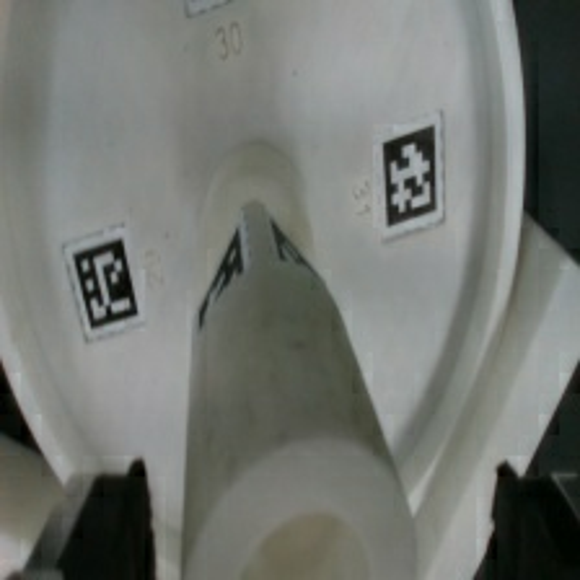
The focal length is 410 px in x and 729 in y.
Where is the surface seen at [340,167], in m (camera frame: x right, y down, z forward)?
(0.018, -0.026, 0.161)

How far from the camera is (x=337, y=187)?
163mm

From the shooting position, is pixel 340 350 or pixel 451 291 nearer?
pixel 340 350

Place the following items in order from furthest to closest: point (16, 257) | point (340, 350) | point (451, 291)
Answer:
point (451, 291) > point (16, 257) > point (340, 350)

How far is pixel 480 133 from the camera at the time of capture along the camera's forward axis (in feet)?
0.52

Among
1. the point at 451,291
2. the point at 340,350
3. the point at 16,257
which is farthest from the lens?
the point at 451,291

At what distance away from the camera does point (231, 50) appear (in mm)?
148

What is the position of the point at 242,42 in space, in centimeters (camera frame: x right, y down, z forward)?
(-1.9, -4.9, 14.7)

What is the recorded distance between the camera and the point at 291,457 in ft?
0.21

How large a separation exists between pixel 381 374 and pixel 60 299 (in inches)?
5.34

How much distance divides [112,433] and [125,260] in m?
0.05

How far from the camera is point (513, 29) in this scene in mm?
139

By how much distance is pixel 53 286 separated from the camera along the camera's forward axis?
0.16 meters

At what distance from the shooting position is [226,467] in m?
0.07

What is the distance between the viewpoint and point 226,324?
0.09m

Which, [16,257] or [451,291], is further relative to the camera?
[451,291]

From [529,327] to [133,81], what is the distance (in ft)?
0.51

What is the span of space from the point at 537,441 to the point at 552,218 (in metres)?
0.05

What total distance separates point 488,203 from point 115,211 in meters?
0.15

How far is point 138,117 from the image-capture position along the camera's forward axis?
0.15 m

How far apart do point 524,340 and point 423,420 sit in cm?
4.7

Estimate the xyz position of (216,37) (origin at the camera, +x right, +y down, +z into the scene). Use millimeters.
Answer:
(-28, -50, 146)
